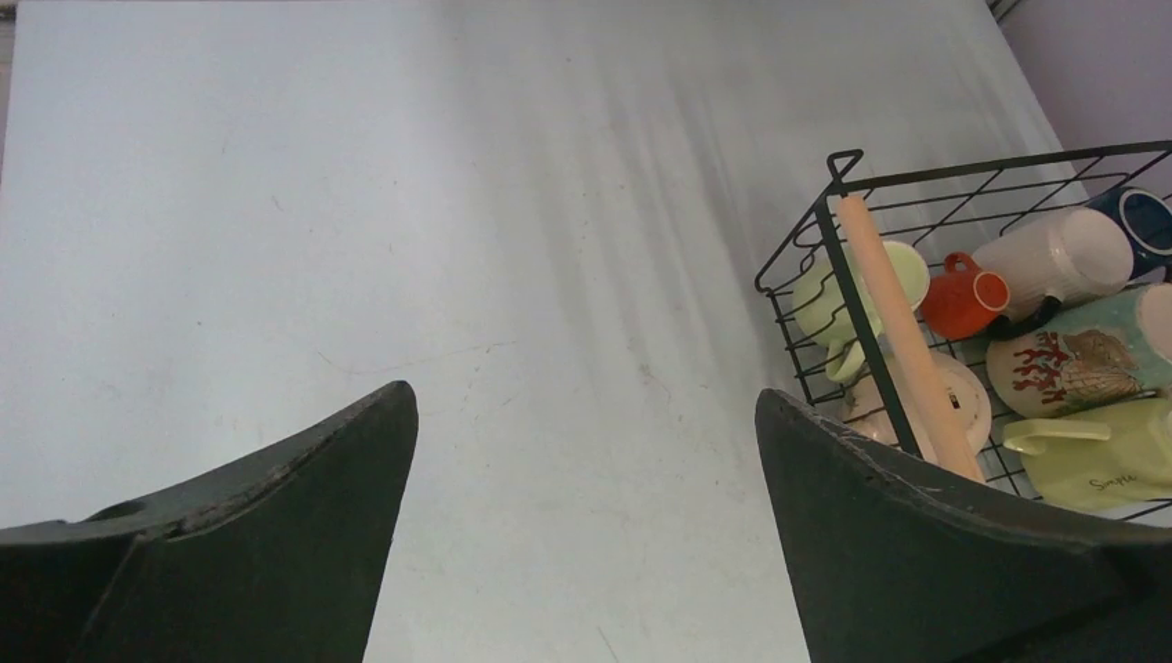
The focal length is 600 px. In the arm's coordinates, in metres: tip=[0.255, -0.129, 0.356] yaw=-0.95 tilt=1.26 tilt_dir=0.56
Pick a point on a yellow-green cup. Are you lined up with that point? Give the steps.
Yellow-green cup: pixel (820, 311)
Spot straight below the gripper: (507, 514)
Gap right in the image ≈ 0.253 m
Gap up in the image ≈ 0.162 m
Image right, in the arm's axes = (cos(yaw), sin(yaw)) = (cos(-0.95), sin(-0.95)) = (0.582, -0.813)
Image up, in the arm's axes = (-sin(yaw), cos(yaw)) = (0.813, 0.582)
Move = gap right × image right + gap up × image up = 0.253 × (0.582, -0.813) + 0.162 × (0.813, 0.582) = (0.279, -0.111) m
Target = tip + move = (0.255, -0.129) + (0.279, -0.111) = (0.534, -0.240) m
Distance to move = √(0.279² + (-0.111)²) = 0.300 m
Lined up (within 0.02 m)? 0.300 ≥ 0.02, so no
